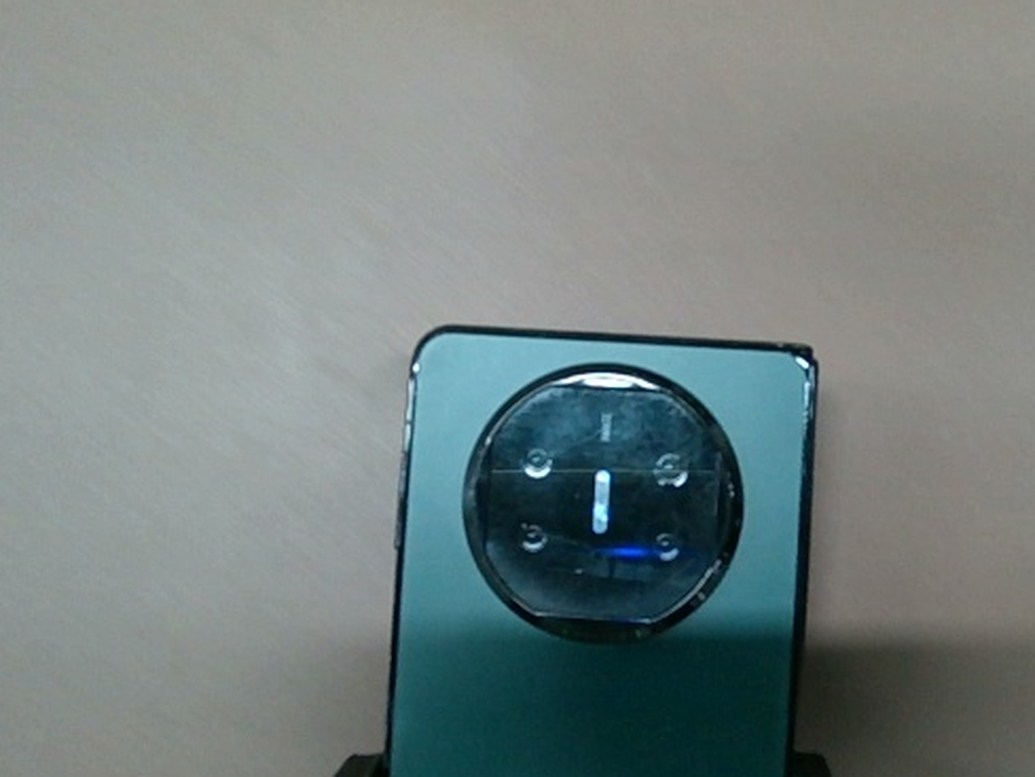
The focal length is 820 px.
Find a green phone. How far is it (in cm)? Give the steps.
Position in the image: (602, 543)
Opposite edges: (395, 649), (794, 671)
Apparent size = sqrt((794 - 395)^2 + (671 - 649)^2) = 400 px
Real size: about 6.7 cm
Depth = focal length * real size / apparent size = 820 * 6.7 / 400 = 13.7 cm
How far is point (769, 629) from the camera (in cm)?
13.9
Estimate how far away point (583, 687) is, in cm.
13.8
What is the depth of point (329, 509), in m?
0.16
